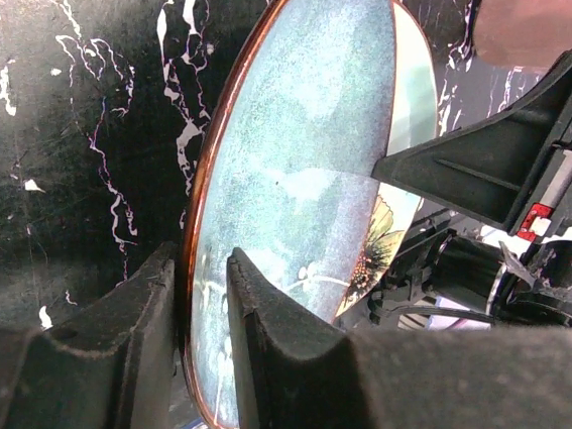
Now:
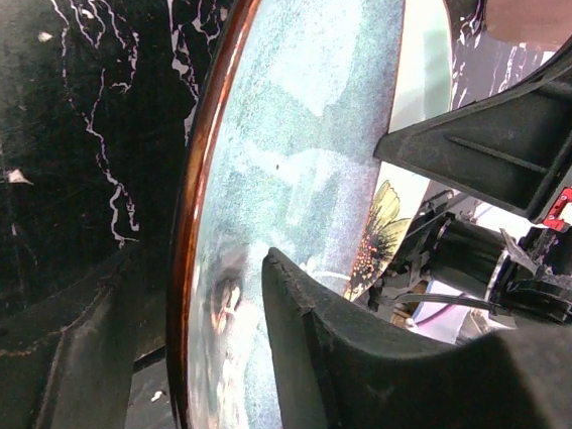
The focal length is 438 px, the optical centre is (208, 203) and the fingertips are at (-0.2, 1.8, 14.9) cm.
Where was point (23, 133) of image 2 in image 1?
[37, 150]
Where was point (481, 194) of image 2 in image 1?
[466, 210]
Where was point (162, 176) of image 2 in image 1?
[158, 187]
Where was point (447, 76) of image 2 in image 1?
[433, 108]
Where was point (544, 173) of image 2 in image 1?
[517, 190]
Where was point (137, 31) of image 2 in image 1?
[133, 65]
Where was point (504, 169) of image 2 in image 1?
[485, 187]
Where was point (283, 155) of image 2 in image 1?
[283, 173]
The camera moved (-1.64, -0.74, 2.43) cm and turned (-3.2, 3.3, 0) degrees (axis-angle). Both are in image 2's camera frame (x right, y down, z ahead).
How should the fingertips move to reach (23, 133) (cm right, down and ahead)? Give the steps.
In image 1: (37, 150)
Lens distortion: small
With the camera's turn undone = (37, 150) rotated by (3.2, -3.3, 0) degrees = (6, 123)
Disparity in x = 6 − 23 = -17 px
Pixels from centre = 6 − 208 = -202 px
Depth = (focal length × move right − pixels from centre × move ahead) / disparity = (438 × (-1.64) − (-202) × 2.43) / (-17) = (-718.32 − (-490.86)) / (-17) = -227.46 / (-17) = 13.4 cm
Right of the camera = (x − centre x) × depth / focal length = (23 − 208) × 13.4 / 438 = -5.7 cm
Down from the camera = (y − centre y) × depth / focal length = (133 − 203) × 13.4 / 438 = -2.1 cm
From the fingertips = (right, down, depth) − fingertips = (-5.7, -2.1, 13.4) − (-0.2, 1.8, 14.9) = (-5.5, -3.9, -1.5) cm
Would closing now pinch that exact spot? no
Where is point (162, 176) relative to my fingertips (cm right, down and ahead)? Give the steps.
In image 1: (158, 187)
Lens distortion: small
With the camera's turn undone = (158, 187) rotated by (3.2, -3.3, 0) degrees = (132, 162)
Disparity in x = 132 − 162 = -30 px
Pixels from centre = 132 − 208 = -76 px
Depth = (focal length × move right − pixels from centre × move ahead) / disparity = (438 × (-1.64) − (-76) × 2.43) / (-30) = (-718.32 − (-184.68)) / (-30) = -533.64 / (-30) = 17.8 cm
Right of the camera = (x − centre x) × depth / focal length = (162 − 208) × 17.8 / 438 = -1.9 cm
Down from the camera = (y − centre y) × depth / focal length = (176 − 203) × 17.8 / 438 = -1.1 cm
From the fingertips = (right, down, depth) − fingertips = (-1.9, -1.1, 17.8) − (-0.2, 1.8, 14.9) = (-1.7, -2.9, 2.9) cm
Would closing now pinch that exact spot? no
